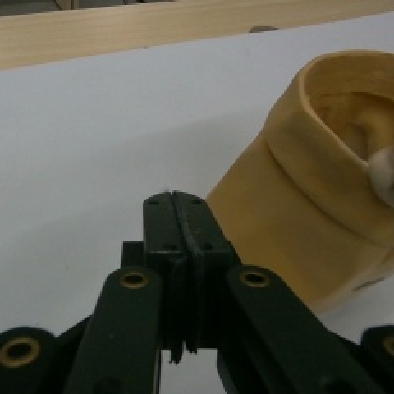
Out of the cup located at (x=322, y=215) and the surface at (x=207, y=199), which is closer in? -> the cup located at (x=322, y=215)
Give the 3D distance separating the surface at (x=212, y=282) and the cup located at (x=322, y=215). -> 6.8 cm
Give the depth of the surface at (x=391, y=107) relative to the camera. -> 16.5 cm
